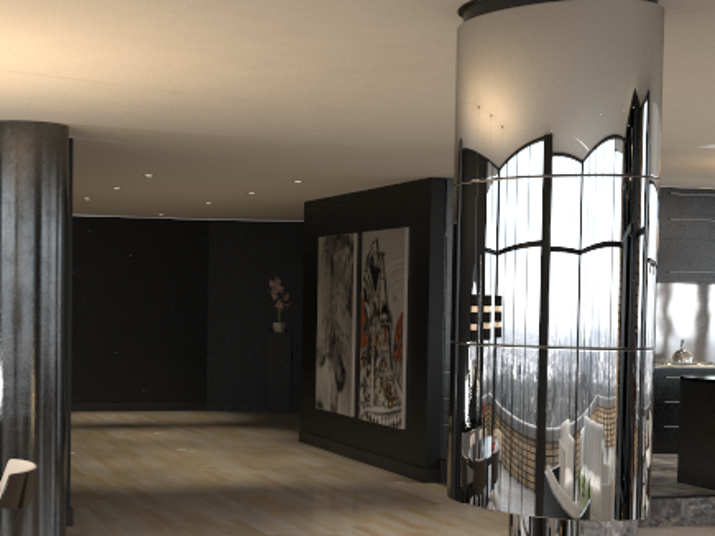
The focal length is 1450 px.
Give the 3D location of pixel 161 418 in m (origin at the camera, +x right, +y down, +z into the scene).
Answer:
(-2.62, 2.01, 19.23)

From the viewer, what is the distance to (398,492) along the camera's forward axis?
40.3ft

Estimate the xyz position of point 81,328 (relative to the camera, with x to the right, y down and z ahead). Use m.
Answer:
(-3.86, 0.84, 20.12)

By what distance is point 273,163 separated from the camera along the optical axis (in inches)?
470

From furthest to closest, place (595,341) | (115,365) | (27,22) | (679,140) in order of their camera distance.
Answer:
(115,365) > (679,140) > (27,22) > (595,341)

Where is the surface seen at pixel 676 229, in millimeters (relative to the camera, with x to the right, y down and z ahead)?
(2990, -351, 13840)

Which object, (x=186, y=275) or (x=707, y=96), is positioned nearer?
(x=707, y=96)

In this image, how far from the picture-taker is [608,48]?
501 centimetres

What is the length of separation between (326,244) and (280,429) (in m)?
3.24

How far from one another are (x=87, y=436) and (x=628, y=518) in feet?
40.4

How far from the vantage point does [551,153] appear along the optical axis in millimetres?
5063

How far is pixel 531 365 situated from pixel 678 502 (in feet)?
20.0

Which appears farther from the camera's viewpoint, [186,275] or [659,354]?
[186,275]

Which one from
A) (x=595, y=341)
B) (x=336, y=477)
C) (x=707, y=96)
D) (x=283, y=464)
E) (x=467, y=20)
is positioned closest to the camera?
(x=595, y=341)

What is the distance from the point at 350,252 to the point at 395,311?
1411mm

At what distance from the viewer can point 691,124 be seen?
901cm

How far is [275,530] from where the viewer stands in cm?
1014

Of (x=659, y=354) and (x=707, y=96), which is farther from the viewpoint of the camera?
(x=659, y=354)

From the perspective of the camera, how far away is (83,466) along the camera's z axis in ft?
44.9

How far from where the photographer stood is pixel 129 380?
20.3 meters

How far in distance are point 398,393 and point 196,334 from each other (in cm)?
761

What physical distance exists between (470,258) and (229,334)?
15.6m

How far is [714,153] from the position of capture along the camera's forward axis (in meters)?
10.7
